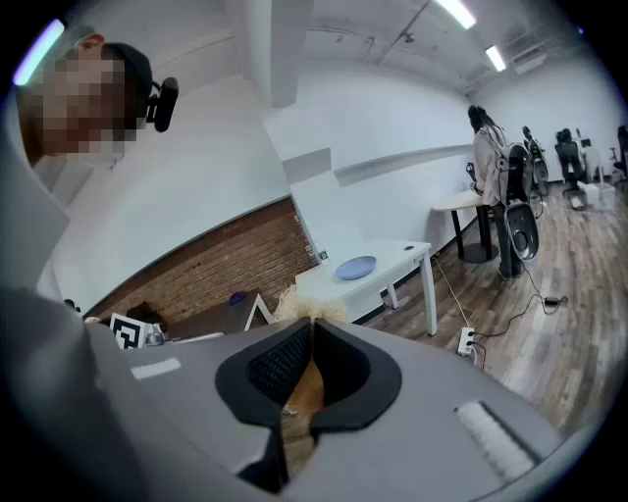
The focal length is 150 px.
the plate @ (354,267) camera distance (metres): 0.89
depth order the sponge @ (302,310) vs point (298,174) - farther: point (298,174)
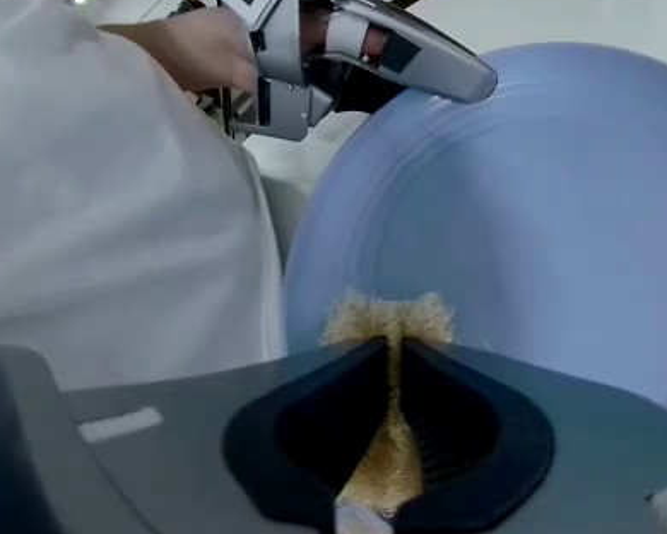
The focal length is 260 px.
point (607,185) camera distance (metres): 0.08
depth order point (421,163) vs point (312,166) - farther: point (312,166)
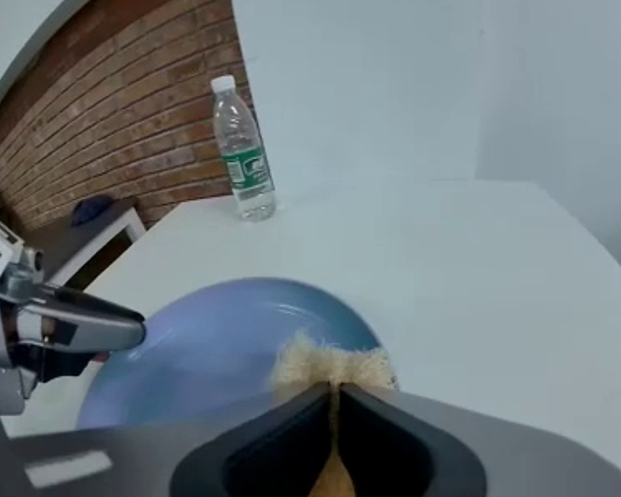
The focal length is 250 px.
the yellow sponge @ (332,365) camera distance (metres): 0.11
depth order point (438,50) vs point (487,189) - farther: point (487,189)
